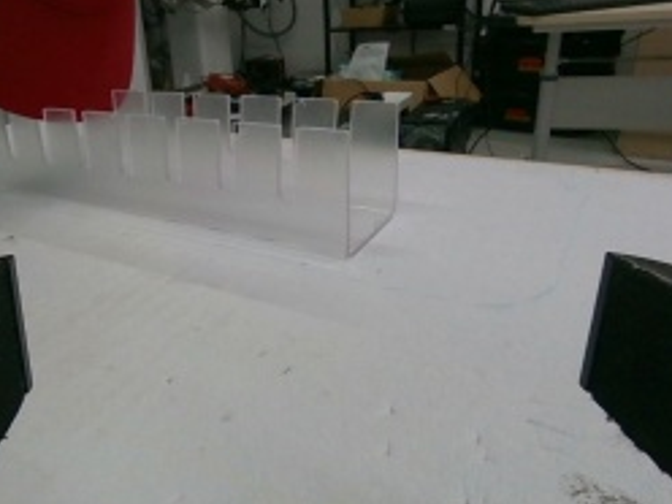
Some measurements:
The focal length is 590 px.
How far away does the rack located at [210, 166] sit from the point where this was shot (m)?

I'd estimate 0.322 m.

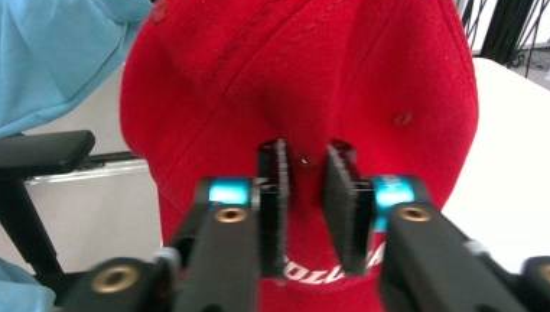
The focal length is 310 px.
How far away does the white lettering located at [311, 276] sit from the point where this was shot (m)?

I'd estimate 0.132 m.

